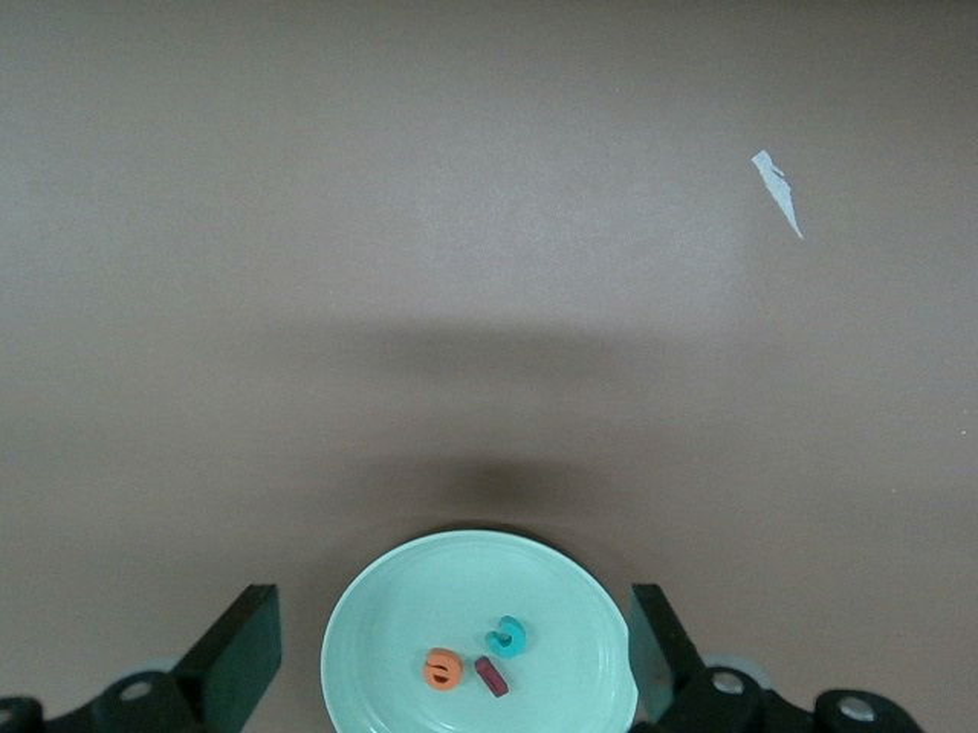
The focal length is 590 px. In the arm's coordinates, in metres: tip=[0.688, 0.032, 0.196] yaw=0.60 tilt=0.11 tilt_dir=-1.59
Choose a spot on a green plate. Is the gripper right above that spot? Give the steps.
Green plate: pixel (373, 613)
Spot straight below the gripper: (498, 414)
Offset right in the picture ≈ -0.081 m
Offset up in the picture ≈ -0.125 m
Picture right, in the arm's axes = (cos(yaw), sin(yaw)) = (cos(0.60), sin(0.60)) = (0.825, 0.565)
Picture up, in the arm's axes = (-sin(yaw), cos(yaw)) = (-0.565, 0.825)
Move = offset right × picture right + offset up × picture up = -0.081 × (0.825, 0.565) + (-0.125) × (-0.565, 0.825) = (0.004, -0.149) m
Goal = tip + move = (0.688, 0.032) + (0.004, -0.149) = (0.692, -0.117) m
Distance to move = √(0.004² + (-0.149)²) = 0.149 m
Lined up (within 0.02 m)? 0.149 ≥ 0.02, so no
